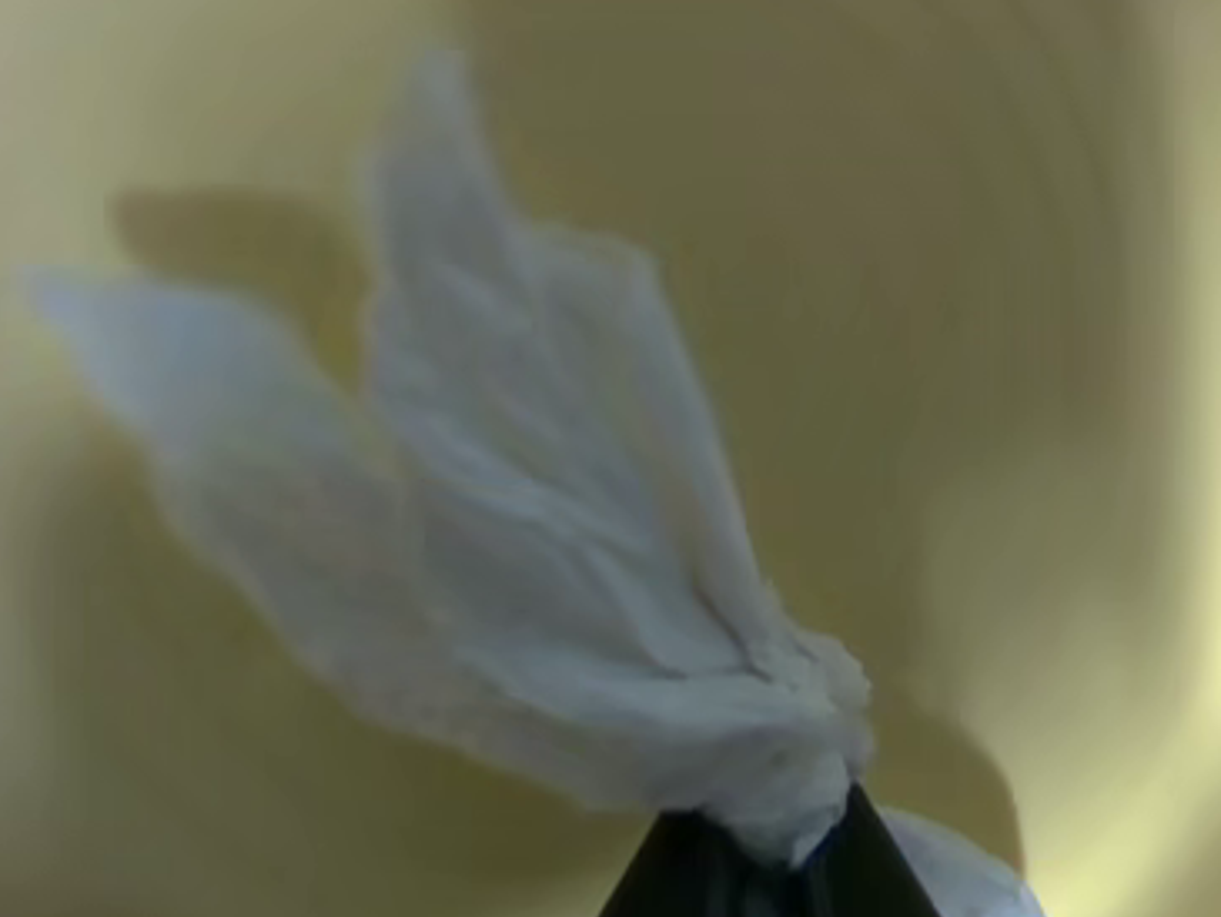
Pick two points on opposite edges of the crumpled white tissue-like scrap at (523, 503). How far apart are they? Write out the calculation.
Actual size ≈ 4.1 cm
Endpoints: (292, 647), (701, 393)
Apparent size = √((701 - 292)² + (647 - 393)²) = 481 px
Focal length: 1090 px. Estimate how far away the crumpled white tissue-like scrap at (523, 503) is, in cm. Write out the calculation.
Depth = focal length · actual size / apparent size = 1090 · 4.1 / 481 = 9.3 cm
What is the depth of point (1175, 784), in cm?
12.2
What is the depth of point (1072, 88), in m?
0.111
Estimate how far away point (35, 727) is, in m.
0.083
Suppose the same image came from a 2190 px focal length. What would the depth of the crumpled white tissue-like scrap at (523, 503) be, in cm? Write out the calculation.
Depth = focal length · actual size / apparent size = 2190 · 4.1 / 481 = 18.7 cm
